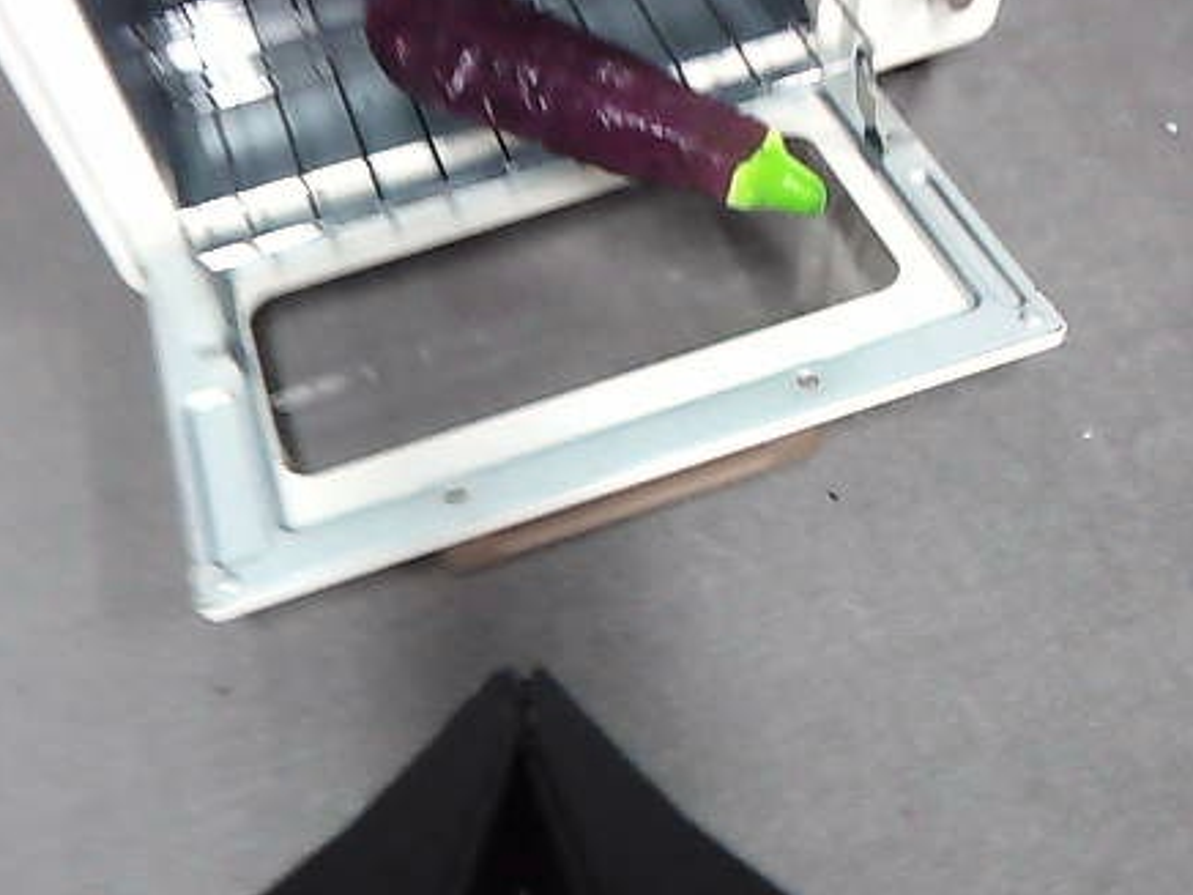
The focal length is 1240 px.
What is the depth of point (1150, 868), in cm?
35.7
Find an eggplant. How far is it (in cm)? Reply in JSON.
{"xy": [458, 42], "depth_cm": 42.0}
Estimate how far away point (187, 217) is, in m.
0.461
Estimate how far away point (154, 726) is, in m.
0.413
